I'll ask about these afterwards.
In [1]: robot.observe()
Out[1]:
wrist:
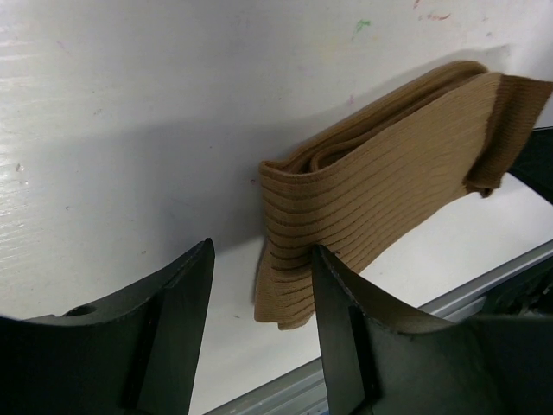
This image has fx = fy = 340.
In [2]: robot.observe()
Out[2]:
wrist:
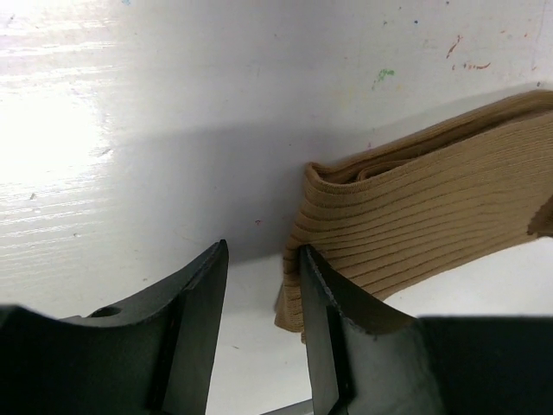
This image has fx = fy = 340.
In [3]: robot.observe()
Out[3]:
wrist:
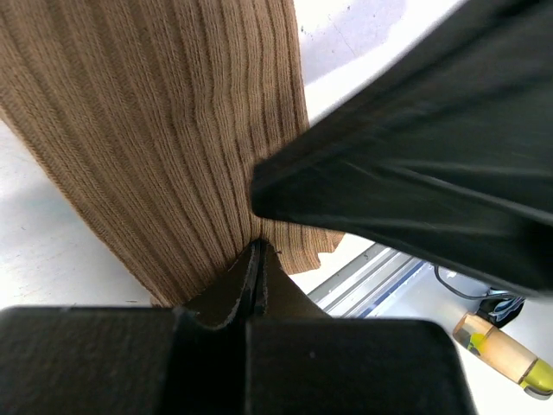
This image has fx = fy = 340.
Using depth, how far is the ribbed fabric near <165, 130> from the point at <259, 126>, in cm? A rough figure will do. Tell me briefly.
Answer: I get 3 cm.
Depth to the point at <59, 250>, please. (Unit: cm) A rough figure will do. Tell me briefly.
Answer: The camera is 10 cm from the point at <59, 250>.
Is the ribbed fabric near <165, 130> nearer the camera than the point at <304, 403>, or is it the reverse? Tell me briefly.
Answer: The point at <304, 403> is nearer.
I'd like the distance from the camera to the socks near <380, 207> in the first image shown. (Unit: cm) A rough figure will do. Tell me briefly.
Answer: 16 cm.
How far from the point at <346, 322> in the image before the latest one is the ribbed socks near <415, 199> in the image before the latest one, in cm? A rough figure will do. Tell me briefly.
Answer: About 10 cm apart.
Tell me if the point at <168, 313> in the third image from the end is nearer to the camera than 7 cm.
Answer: No.
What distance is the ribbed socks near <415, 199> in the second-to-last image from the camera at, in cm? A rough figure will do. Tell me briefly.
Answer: The ribbed socks near <415, 199> in the second-to-last image sits about 15 cm away.
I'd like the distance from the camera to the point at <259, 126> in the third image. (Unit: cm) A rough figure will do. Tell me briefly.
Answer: I'd estimate 12 cm.
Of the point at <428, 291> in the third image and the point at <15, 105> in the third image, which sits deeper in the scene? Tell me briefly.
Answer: The point at <428, 291> in the third image is farther.
